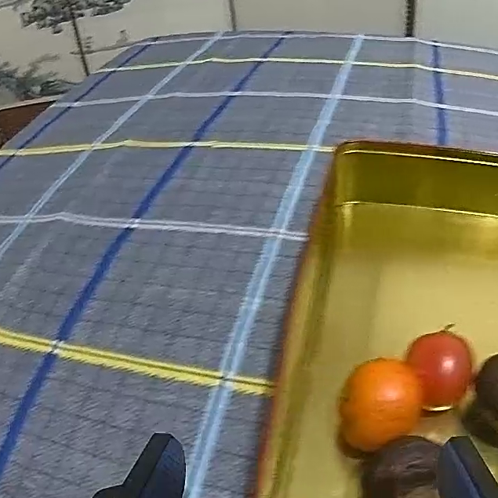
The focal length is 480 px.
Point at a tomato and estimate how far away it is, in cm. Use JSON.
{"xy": [439, 356], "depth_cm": 19.4}
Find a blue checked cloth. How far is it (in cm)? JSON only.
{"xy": [95, 296], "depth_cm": 26.6}
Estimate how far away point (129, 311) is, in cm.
25.7
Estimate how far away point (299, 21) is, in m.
0.95
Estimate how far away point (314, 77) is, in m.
0.47
